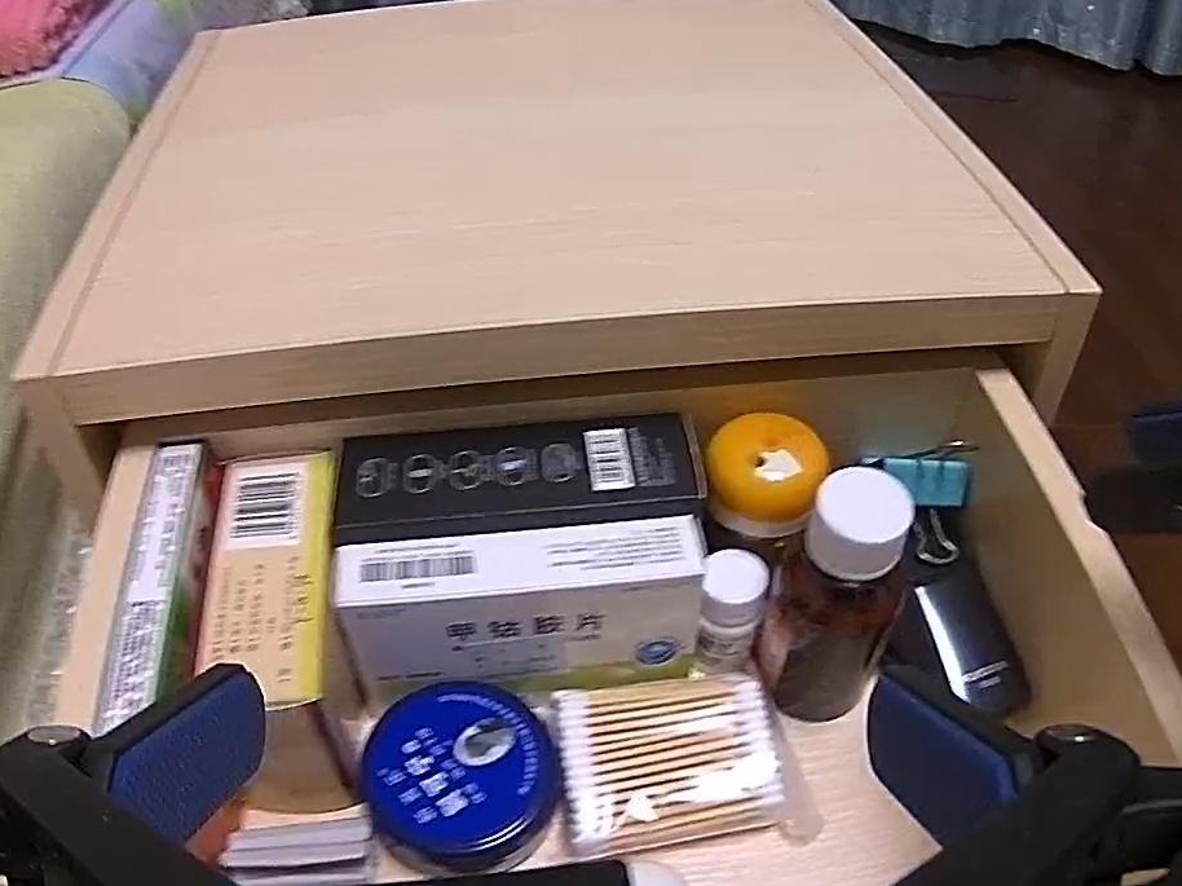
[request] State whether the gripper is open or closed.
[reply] The gripper is open, with its two fingers wide apart.
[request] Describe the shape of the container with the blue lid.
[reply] It is round and flat, like a short cylinder.
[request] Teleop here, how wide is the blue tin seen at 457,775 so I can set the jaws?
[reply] 2.5 in
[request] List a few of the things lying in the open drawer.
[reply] Boxes, bottles, a round container, cotton swabs, a binder clip
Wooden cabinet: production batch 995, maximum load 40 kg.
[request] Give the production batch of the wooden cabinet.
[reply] 995
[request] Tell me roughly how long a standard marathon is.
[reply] A standard marathon is about 42.2 kilometres long.
